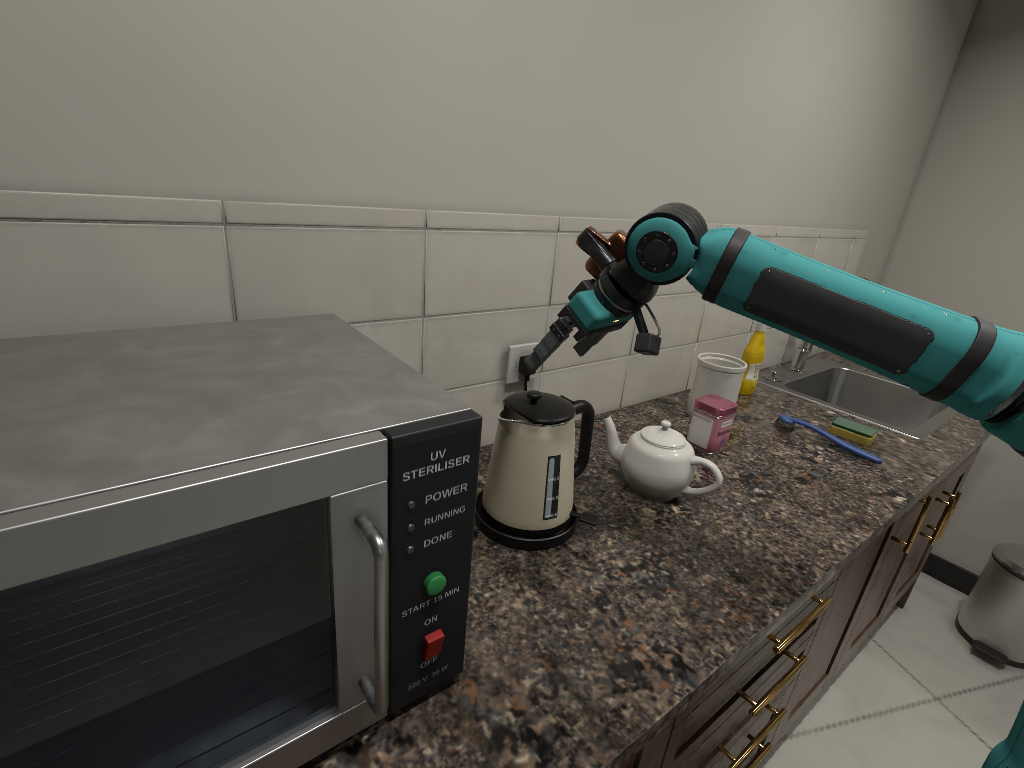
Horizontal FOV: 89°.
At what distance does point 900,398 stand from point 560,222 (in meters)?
1.54

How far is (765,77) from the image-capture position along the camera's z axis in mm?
1297

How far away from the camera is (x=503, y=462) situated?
81.5 centimetres

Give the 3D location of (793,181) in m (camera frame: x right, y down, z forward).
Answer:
(0.845, -0.608, 1.551)

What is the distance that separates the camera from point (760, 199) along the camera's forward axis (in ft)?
4.84

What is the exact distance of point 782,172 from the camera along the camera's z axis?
1496mm

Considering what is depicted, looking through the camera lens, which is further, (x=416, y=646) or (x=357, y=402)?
(x=416, y=646)

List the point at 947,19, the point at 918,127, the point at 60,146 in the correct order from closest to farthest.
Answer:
1. the point at 60,146
2. the point at 947,19
3. the point at 918,127

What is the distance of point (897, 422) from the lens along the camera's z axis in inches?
72.53

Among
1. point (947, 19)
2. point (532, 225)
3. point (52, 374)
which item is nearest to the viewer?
point (52, 374)

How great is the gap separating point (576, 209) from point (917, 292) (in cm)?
192.5

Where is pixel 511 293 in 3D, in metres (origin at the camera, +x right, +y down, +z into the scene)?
(-0.001, -0.181, 1.033)

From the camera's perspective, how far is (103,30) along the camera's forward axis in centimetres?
56.5

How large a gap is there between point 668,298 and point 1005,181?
5.283ft

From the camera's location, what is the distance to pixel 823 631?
1215 mm

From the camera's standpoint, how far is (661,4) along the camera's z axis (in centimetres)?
101.8

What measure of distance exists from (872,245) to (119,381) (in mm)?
2500

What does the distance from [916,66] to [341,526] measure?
2.38 metres

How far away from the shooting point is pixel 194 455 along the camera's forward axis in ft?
1.23

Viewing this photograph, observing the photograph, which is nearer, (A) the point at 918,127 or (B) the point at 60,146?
(B) the point at 60,146

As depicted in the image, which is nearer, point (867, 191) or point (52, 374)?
point (52, 374)

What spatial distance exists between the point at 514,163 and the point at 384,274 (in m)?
0.32

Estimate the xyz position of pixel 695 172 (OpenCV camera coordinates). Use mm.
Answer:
(447, -515, 1259)
